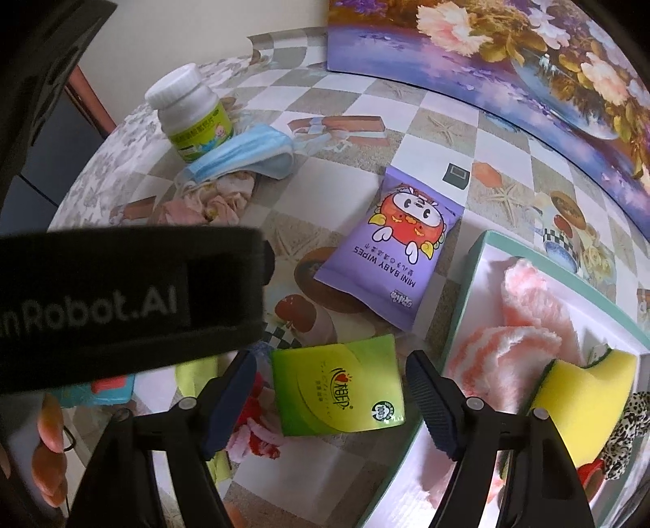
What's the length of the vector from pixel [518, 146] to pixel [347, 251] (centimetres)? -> ~23.6 centimetres
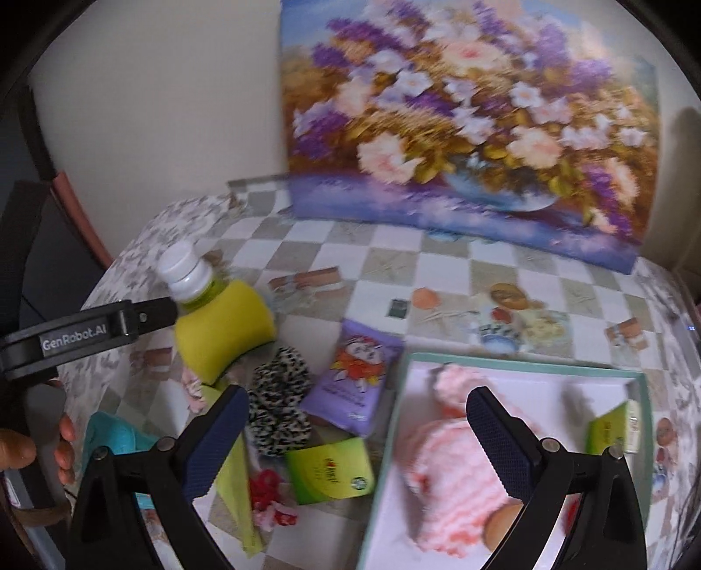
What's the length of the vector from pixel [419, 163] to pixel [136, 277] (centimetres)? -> ~53.8 centimetres
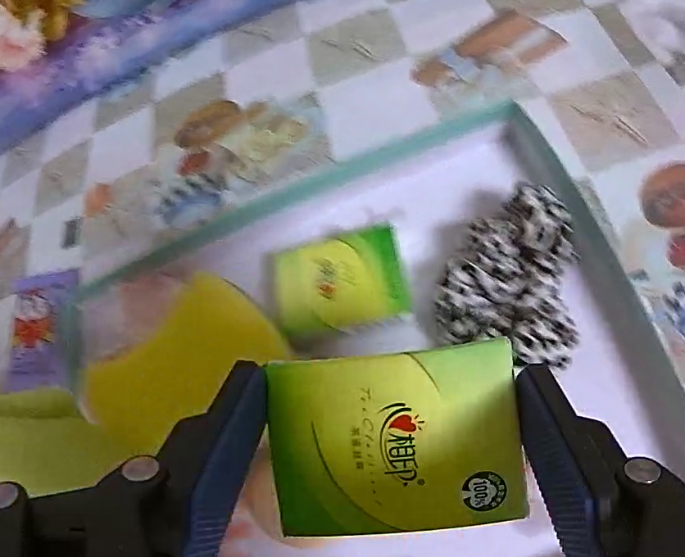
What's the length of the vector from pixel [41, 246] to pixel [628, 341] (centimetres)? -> ~40.9 centimetres
